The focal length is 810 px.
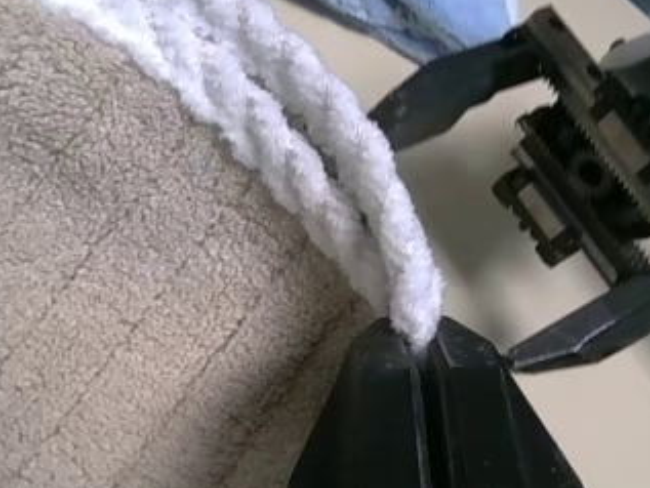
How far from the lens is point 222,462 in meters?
0.17

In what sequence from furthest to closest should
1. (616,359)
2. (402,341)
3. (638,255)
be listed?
(616,359) → (638,255) → (402,341)

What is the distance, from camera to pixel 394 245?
15.8cm

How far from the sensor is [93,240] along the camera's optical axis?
7.20 inches

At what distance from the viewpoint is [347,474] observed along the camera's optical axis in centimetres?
11.2

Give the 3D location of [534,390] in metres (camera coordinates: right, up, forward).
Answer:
(0.080, -0.056, 0.306)

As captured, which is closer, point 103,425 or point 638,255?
point 103,425

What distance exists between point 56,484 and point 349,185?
8.7 centimetres

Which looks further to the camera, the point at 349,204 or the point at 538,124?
the point at 538,124

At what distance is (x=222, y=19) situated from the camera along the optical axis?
18.9cm

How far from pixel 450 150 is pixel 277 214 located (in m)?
0.20

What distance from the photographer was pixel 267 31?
0.19 metres

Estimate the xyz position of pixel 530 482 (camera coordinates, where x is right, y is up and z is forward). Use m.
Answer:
(0.028, -0.033, 0.110)

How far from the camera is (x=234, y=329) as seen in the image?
18.1 centimetres

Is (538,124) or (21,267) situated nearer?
(21,267)

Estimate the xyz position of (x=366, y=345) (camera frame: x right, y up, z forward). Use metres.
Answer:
(0.007, -0.018, 0.143)

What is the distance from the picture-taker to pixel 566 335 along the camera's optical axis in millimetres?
224

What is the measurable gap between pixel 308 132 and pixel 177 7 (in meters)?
0.04

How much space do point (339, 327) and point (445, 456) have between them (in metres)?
0.07

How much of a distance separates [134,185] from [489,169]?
23.1 cm

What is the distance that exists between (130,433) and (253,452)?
0.03 meters

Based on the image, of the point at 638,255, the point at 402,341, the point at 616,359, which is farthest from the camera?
the point at 616,359

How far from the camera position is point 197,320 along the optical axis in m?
0.18
